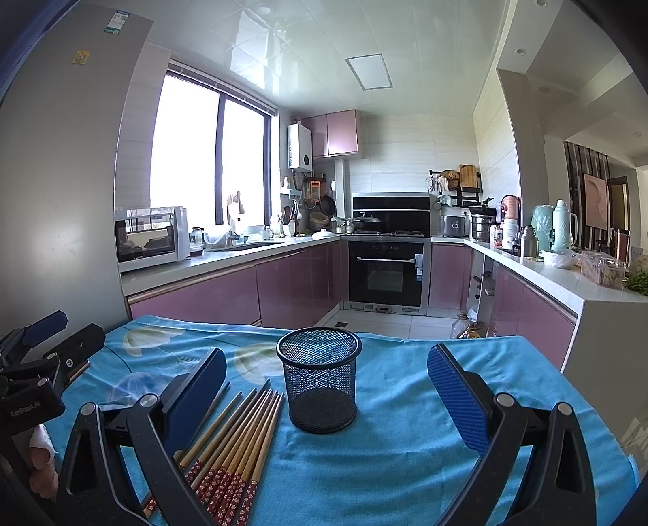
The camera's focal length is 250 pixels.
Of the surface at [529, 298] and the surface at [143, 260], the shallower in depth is the surface at [529, 298].
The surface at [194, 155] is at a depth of 149.9 cm.
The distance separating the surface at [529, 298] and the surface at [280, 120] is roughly 269.2 cm.
